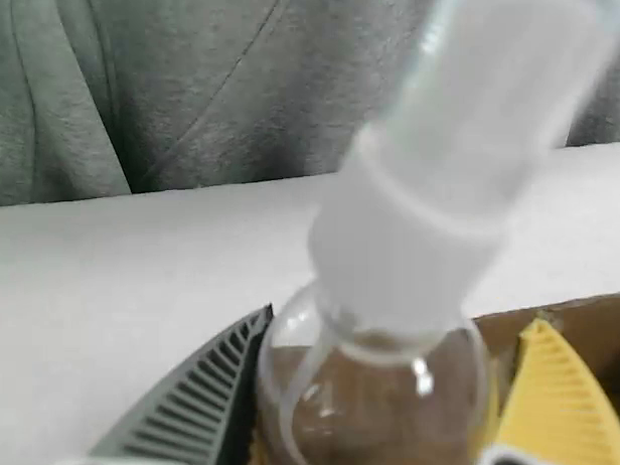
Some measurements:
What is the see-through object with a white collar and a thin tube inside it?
Bottle
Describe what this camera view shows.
A clear spray bottle with a white top is between two ribbed gripper fingers, one dark grey and one yellow. Behind it is a white surface, with part of a brown cardboard box at the lower right. Grey fabric fills the background at the top.
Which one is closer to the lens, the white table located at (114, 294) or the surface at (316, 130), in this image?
the white table located at (114, 294)
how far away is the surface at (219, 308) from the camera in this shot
0.247 meters
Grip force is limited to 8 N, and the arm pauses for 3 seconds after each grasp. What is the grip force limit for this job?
8 N
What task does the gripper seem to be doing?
Handling a spray bottle by a box
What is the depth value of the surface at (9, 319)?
0.234 meters
